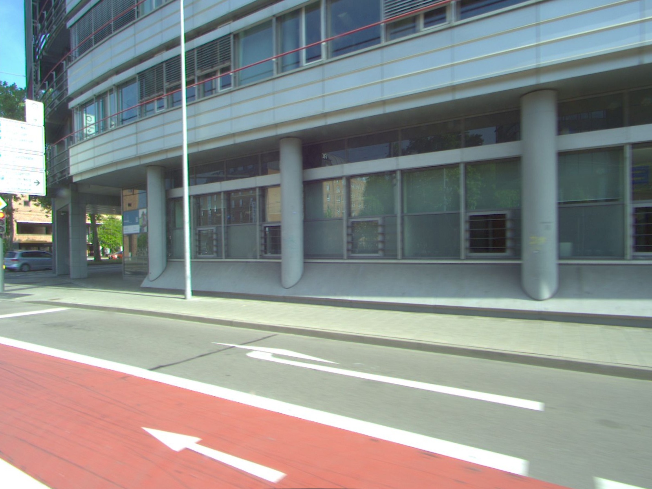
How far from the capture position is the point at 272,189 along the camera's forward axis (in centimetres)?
1233

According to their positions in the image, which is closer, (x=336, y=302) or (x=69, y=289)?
(x=336, y=302)

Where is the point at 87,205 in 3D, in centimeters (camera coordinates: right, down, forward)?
(-1282, -201, 2109)

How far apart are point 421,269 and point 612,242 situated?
3.76 meters

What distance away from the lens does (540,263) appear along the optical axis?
312 inches

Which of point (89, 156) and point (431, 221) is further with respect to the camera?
point (89, 156)

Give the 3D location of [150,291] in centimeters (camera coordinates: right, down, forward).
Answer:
(-617, 159, 1383)

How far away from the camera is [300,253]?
10930mm

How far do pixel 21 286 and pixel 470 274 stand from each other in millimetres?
18276

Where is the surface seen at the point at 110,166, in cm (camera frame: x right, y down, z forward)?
(-808, -282, 1475)

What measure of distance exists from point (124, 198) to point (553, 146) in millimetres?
17709

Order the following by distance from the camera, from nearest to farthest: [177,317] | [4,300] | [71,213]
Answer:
[177,317] < [4,300] < [71,213]

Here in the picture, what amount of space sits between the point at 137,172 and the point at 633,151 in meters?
14.9

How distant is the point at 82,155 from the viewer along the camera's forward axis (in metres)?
16.1

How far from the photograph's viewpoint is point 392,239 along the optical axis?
10308 millimetres

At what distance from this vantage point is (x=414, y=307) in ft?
29.5

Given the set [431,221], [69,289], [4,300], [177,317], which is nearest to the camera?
[177,317]

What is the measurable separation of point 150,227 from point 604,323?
43.2ft

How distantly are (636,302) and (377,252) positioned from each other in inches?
214

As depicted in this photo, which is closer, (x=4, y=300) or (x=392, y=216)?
(x=392, y=216)

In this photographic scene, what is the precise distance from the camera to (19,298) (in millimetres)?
13541

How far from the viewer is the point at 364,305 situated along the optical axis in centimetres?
960

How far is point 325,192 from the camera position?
37.6 feet
